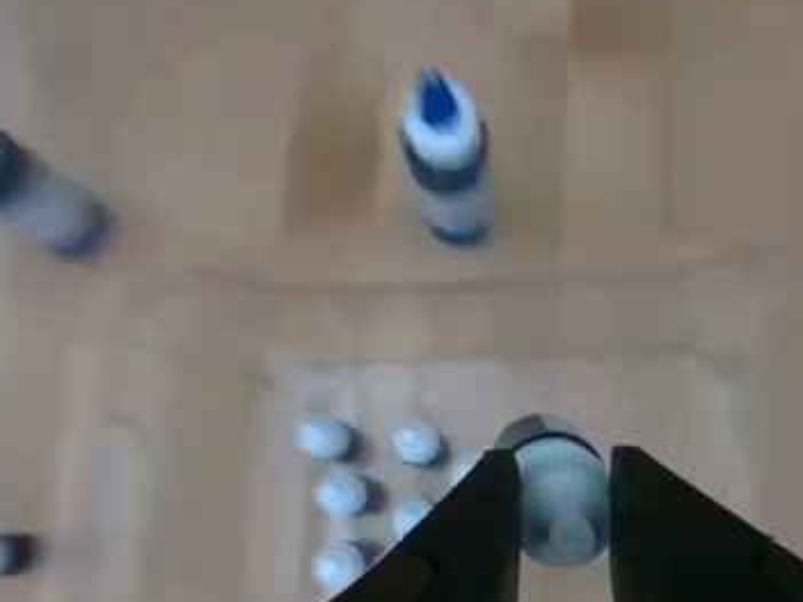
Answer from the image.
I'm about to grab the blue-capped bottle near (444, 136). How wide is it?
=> 0.031 m
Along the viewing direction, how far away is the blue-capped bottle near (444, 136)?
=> 0.271 m
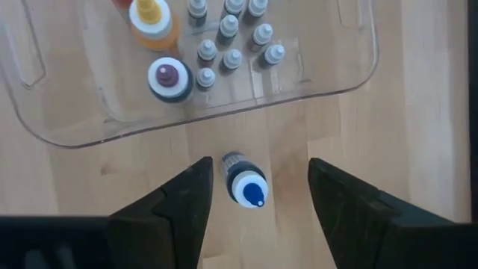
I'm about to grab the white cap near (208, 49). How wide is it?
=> 0.018 m
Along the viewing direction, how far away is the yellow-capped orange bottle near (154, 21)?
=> 0.163 m
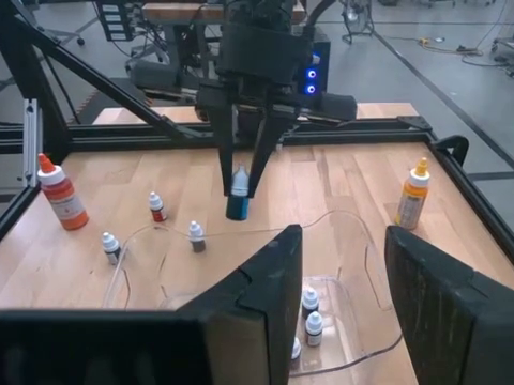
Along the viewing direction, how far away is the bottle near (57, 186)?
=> 0.458 m
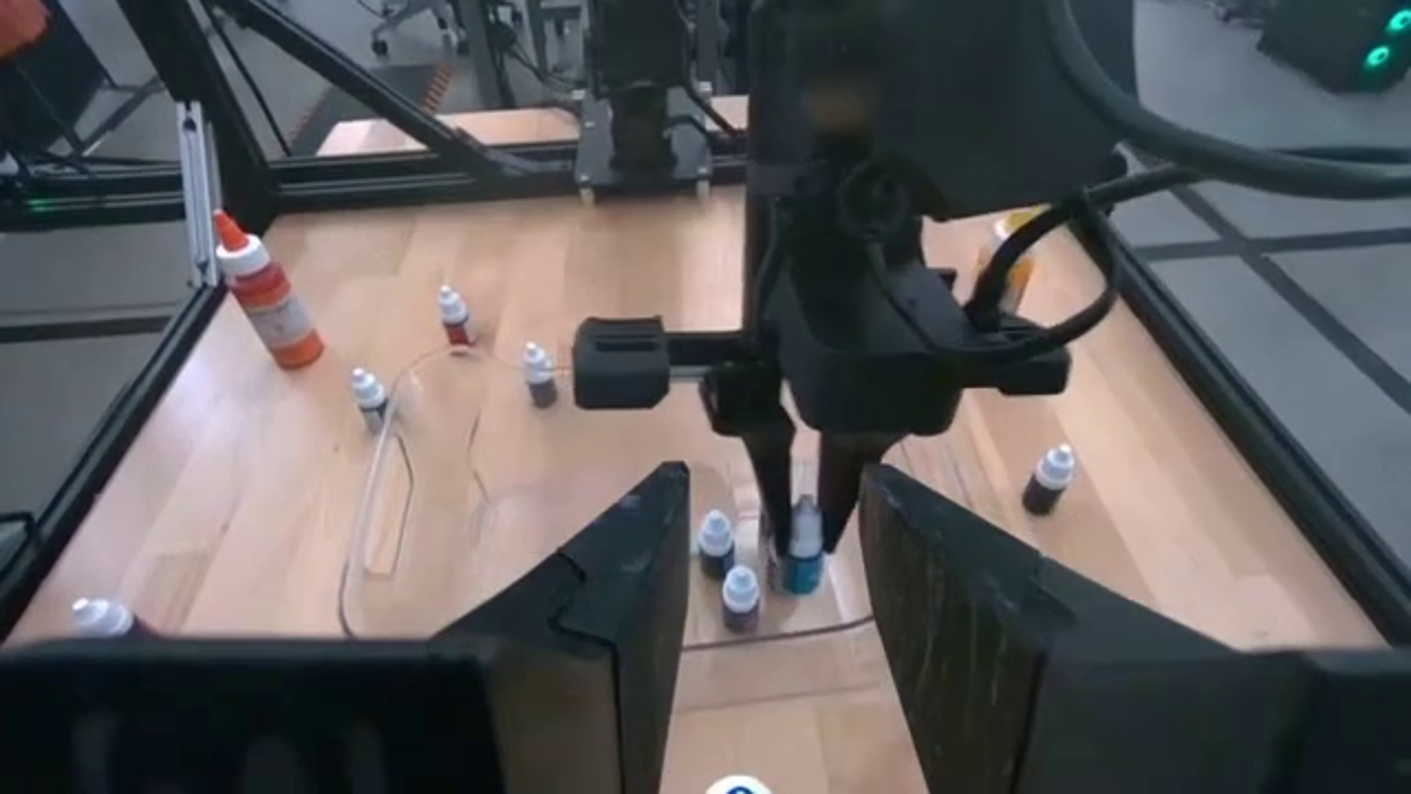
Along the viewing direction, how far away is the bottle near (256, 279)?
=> 0.466 m
